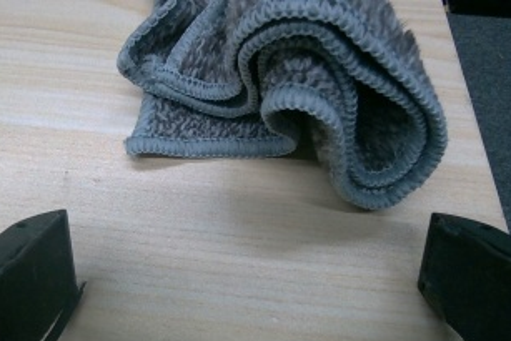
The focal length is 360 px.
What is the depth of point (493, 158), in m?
0.84
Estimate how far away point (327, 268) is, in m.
0.10
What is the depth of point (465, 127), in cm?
12.2
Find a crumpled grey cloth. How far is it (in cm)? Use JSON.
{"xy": [295, 92], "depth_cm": 7.8}
